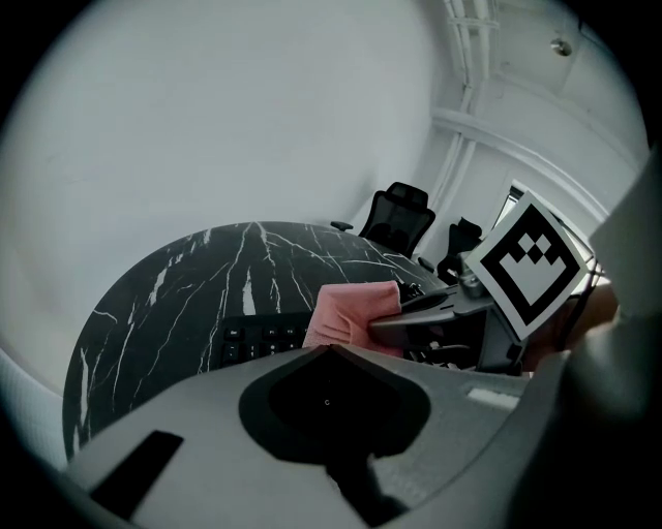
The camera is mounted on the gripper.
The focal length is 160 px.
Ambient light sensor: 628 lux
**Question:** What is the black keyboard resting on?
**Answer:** The black marble-patterned table.

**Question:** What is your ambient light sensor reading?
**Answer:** 628 lux.

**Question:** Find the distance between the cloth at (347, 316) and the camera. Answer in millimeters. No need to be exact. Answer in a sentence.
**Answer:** The camera sees the cloth at (347, 316) at a depth of 174 mm.

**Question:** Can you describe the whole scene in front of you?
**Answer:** I'm looking through a wide fisheye view at a dark, white-veined table with a black keyboard and a pink cloth on it, and a gripper is at the cloth. A black-and-white patterned marker is on the right, and black office chairs stand behind the table. The room has plain, pale walls.

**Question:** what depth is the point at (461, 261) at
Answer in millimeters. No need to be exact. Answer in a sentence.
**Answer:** The camera is separated from the point at (461, 261) by 116 mm.

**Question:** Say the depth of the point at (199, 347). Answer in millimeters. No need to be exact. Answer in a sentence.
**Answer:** In this image, the depth of the point at (199, 347) is roughly 125 mm.

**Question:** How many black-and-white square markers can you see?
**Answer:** I can see one black-and-white square marker.

